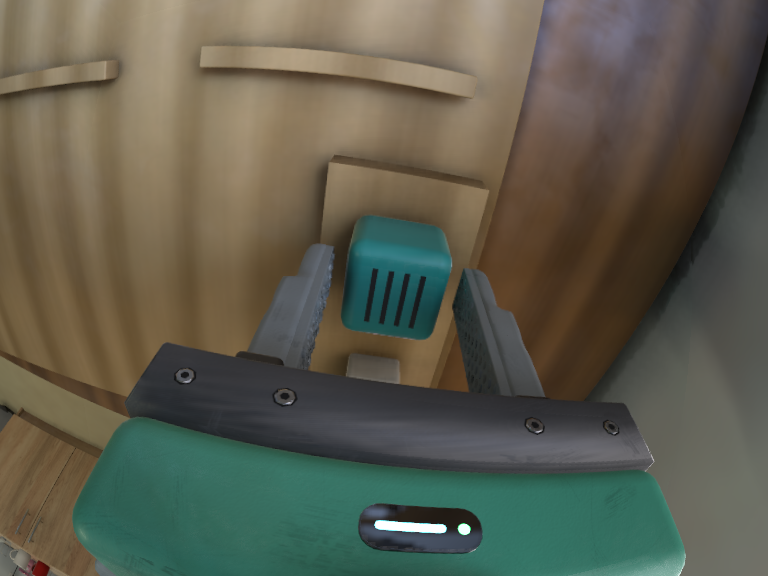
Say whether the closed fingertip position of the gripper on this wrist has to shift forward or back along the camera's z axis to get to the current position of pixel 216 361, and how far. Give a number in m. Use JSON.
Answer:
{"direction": "back", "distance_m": 0.090}

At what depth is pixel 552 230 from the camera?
7.73 inches

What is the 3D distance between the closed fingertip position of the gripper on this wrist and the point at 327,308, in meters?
0.049

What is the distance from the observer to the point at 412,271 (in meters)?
0.144

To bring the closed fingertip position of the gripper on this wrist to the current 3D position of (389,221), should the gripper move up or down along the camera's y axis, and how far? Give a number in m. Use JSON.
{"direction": "up", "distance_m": 0.023}

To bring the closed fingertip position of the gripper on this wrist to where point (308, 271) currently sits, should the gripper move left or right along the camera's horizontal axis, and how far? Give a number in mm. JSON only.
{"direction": "left", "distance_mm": 32}

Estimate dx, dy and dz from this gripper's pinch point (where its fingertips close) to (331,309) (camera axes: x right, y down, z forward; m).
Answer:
(-0.032, 0.016, 0.033)

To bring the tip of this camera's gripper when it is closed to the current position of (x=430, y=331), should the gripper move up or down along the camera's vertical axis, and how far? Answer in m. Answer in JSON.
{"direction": "down", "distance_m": 0.022}

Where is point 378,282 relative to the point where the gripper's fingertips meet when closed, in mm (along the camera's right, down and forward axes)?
(-7, 3, -18)

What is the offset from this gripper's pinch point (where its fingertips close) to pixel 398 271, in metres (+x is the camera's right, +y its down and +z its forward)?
(0.000, -0.001, -0.021)

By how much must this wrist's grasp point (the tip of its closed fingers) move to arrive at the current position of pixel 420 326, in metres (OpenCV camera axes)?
(0.010, 0.020, -0.008)

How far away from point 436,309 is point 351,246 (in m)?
0.042

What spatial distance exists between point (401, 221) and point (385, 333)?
0.156 feet

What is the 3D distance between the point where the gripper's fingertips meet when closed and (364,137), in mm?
65

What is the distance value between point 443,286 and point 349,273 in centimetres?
3.6

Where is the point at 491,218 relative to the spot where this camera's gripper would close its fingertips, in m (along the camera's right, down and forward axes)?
(0.048, -0.030, 0.022)

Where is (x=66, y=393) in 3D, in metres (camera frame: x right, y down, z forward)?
(-1.639, 0.545, 1.507)

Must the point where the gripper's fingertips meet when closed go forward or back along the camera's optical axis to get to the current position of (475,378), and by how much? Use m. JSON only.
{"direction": "back", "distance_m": 0.042}

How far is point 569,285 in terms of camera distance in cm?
21.3

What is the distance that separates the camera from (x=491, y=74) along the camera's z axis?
0.151 metres
